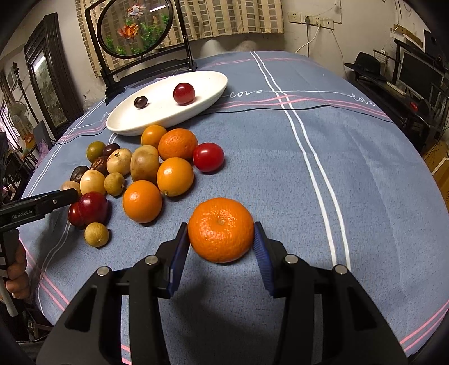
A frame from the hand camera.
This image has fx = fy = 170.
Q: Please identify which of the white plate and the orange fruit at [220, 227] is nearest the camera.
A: orange fruit
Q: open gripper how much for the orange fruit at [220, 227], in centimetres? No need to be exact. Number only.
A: 4
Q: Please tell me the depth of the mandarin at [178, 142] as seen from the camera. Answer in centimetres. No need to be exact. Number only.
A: 17
